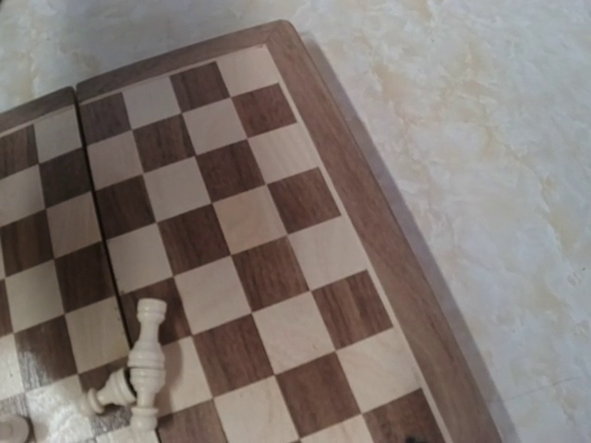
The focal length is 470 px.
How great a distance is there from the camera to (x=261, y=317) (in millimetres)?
217

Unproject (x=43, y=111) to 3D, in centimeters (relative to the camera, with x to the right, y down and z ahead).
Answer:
(-15.2, -6.8, 26.5)

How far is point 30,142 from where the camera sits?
25.6 centimetres

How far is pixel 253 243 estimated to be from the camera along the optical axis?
0.760ft

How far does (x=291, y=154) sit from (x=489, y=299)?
13.4 cm

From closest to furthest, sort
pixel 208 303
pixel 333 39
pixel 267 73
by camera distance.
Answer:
pixel 208 303 < pixel 267 73 < pixel 333 39

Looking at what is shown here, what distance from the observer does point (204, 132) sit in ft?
0.84

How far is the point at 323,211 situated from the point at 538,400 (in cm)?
15.2

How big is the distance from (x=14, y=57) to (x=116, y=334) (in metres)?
0.24

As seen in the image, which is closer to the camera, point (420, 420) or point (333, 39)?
point (420, 420)

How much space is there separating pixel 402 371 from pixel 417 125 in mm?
155

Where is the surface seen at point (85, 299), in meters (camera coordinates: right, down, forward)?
(-0.101, 0.038, 0.219)

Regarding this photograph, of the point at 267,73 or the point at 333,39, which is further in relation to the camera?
the point at 333,39

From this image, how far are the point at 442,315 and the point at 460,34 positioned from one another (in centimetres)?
21.6

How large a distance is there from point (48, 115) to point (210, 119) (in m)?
0.10

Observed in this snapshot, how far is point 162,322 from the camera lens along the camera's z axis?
0.707ft

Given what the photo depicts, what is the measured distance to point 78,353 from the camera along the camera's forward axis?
0.21 m

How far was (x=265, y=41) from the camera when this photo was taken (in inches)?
11.21

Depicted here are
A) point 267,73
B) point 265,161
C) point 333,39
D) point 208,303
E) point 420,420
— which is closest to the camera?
point 420,420

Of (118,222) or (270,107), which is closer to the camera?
(118,222)

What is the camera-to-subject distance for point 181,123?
260 millimetres

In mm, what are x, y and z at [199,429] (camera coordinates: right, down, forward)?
(-40, 92, 196)

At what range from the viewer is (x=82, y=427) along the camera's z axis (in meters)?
0.20
